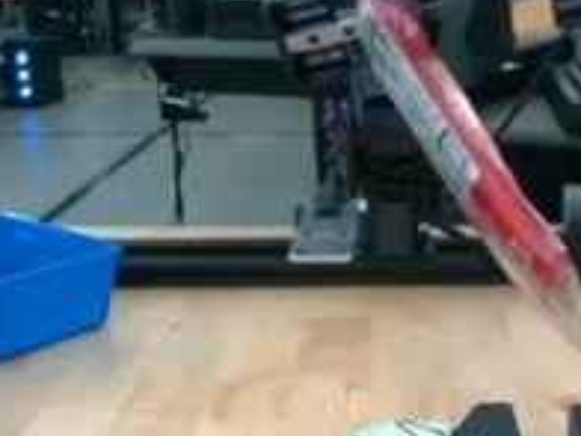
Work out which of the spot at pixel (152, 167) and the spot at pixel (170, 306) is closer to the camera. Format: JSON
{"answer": "spot at pixel (170, 306)"}

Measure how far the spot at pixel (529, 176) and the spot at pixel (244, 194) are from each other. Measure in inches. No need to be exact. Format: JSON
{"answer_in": 115}

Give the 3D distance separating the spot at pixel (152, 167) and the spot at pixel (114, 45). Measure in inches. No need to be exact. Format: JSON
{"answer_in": 48}

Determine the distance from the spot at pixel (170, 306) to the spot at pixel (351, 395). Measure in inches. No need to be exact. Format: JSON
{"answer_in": 8}

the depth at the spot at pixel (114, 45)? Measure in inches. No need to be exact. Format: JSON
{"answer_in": 214}

